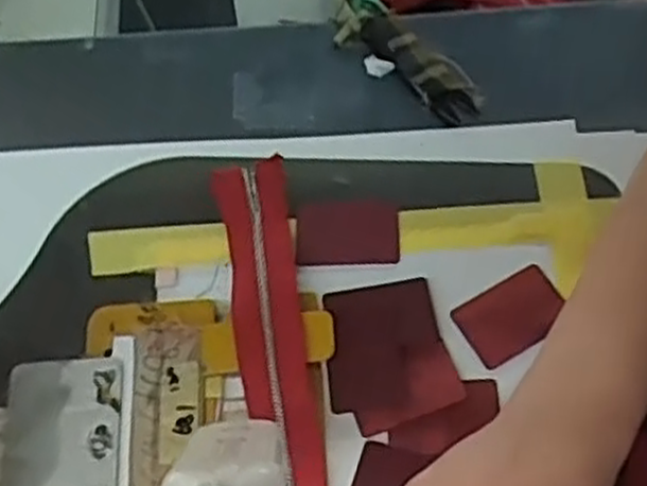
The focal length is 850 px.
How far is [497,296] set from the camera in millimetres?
413

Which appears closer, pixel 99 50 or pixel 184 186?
pixel 184 186

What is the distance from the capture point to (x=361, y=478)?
0.379m

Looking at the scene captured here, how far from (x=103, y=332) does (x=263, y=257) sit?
0.084 meters

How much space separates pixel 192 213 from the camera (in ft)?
1.463

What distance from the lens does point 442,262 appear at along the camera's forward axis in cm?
42.1

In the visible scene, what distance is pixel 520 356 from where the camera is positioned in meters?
0.397

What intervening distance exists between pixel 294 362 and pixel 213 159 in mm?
127

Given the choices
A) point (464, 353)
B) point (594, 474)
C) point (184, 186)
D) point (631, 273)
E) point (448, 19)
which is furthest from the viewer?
point (448, 19)

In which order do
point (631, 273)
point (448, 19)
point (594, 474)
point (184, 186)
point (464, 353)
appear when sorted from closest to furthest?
point (594, 474) < point (631, 273) < point (464, 353) < point (184, 186) < point (448, 19)

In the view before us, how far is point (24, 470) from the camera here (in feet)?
1.245

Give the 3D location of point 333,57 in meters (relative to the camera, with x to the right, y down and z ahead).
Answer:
(0.006, -0.107, 0.494)

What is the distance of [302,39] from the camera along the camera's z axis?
0.484m

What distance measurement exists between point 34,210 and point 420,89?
216 mm

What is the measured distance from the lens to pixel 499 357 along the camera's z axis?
1.306 ft

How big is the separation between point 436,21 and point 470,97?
5.8cm

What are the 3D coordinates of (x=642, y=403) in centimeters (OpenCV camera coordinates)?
(13.0, 6.6, 33.9)

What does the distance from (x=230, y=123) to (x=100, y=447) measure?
19.5 centimetres

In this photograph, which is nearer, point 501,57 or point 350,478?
point 350,478

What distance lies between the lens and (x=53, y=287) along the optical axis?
437 mm

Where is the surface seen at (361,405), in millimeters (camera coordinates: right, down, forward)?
(17, 75, 388)

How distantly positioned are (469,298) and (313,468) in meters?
0.113

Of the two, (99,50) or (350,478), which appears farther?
(99,50)
